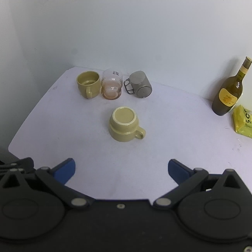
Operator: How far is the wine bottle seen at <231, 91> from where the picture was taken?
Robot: From where the picture was taken, the wine bottle seen at <231, 91> is about 40.4 cm away.
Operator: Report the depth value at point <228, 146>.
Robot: From the lens, point <228, 146> is about 42.4 cm away.
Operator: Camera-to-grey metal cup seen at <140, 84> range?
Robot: As far as I can tell, the grey metal cup seen at <140, 84> is 50.4 cm from the camera.
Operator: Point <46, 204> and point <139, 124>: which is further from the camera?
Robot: Of point <46, 204> and point <139, 124>, the one farther from the camera is point <139, 124>.
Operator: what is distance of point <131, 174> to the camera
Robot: Relative to the camera, point <131, 174> sits at a depth of 36.6 cm.
